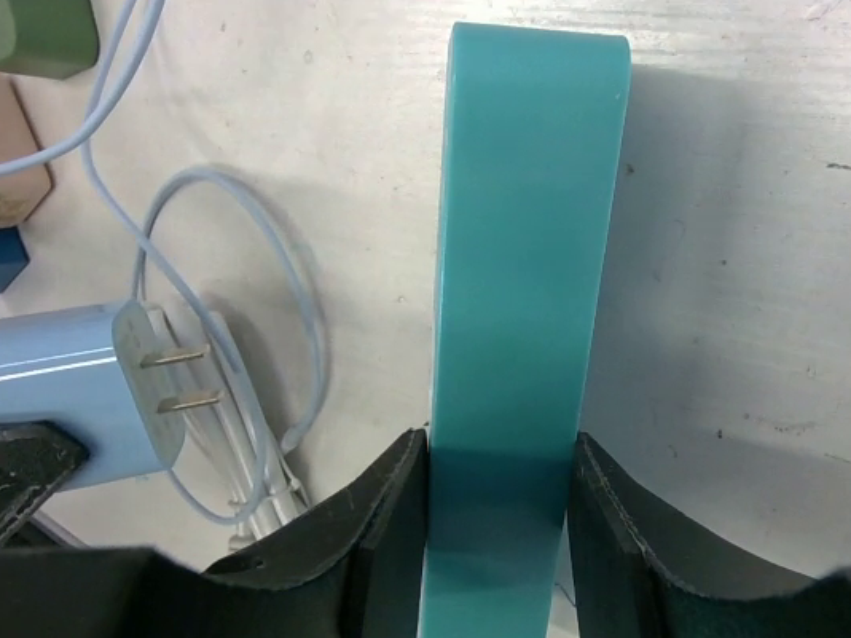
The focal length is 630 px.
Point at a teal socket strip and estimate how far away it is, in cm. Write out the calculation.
Location: (525, 219)
Edges: (435, 358), (586, 368)
Span in the image = sqrt((586 - 435)^2 + (368 - 358)^2) = 151 px
Real span ≈ 3.0 cm
Distance from the camera = focal length * real span / span in the image = 630 * 3.0 / 151 = 12.5 cm
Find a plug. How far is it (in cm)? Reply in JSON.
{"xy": [80, 402], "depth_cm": 14.4}
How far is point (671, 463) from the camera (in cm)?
16.4
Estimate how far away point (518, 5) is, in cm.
15.3
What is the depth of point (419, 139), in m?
0.18
